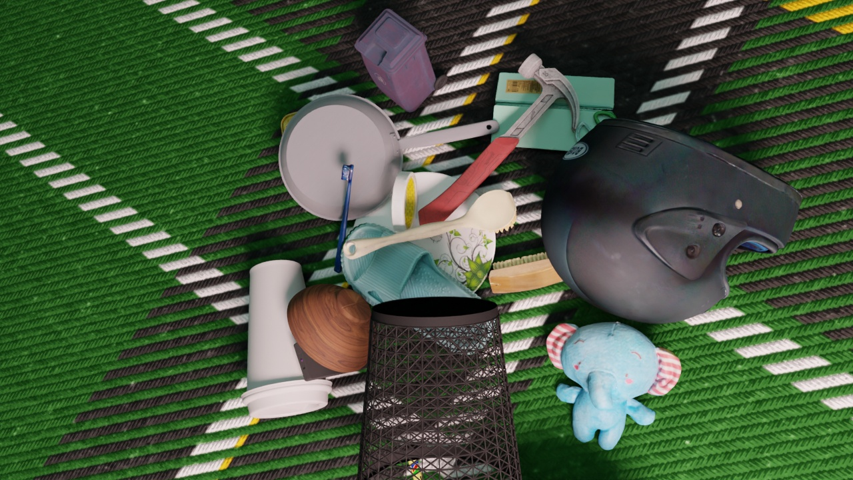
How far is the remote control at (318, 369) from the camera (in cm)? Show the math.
Edges: (294, 344), (340, 375)
Actual size across the view: about 8.2 cm
Apparent size = sqrt((340 - 294)^2 + (375 - 344)^2) = 55 px
Focal length: about 610 px
Depth = focal length * actual size / apparent size = 610 * 8.2 / 55 = 90.9 cm
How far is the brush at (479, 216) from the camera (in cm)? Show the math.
Edges: (345, 257), (516, 205)
Actual size across the view: about 25.8 cm
Apparent size = sqrt((516 - 345)^2 + (257 - 205)^2) = 179 px
Depth = focal length * actual size / apparent size = 610 * 25.8 / 179 = 87.9 cm
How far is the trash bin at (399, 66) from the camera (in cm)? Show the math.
Edges: (368, 27), (433, 92)
Actual size across the view: about 14.7 cm
Apparent size = sqrt((433 - 368)^2 + (92 - 27)^2) = 92 px
Depth = focal length * actual size / apparent size = 610 * 14.7 / 92 = 97.5 cm
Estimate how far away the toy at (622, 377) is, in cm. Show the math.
Edges: (552, 363), (680, 364)
Actual size across the view: about 17.8 cm
Apparent size = sqrt((680 - 552)^2 + (364 - 363)^2) = 128 px
Depth = focal length * actual size / apparent size = 610 * 17.8 / 128 = 84.8 cm
